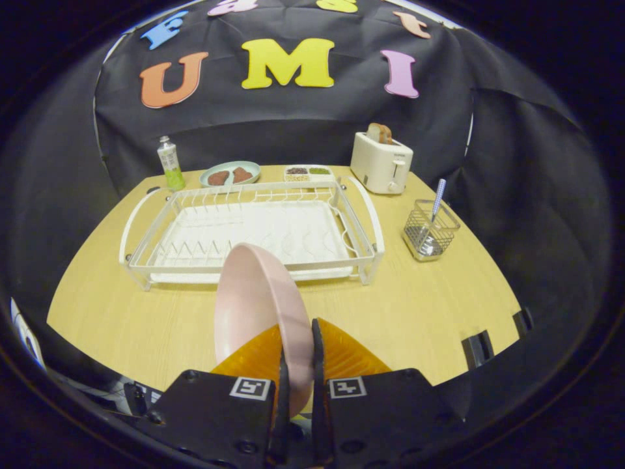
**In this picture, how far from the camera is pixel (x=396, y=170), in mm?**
Close to 520 millimeters.

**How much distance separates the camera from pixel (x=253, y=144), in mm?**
Estimated at 717 millimeters.

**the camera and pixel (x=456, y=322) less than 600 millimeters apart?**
Yes.

